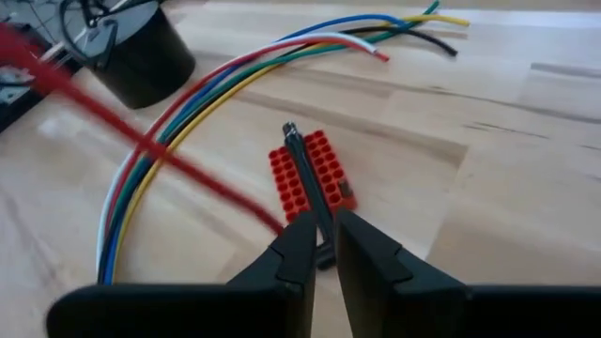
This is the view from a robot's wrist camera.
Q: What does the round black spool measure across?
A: Around 3.7 inches across.
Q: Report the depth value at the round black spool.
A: It's 12.6 inches away.
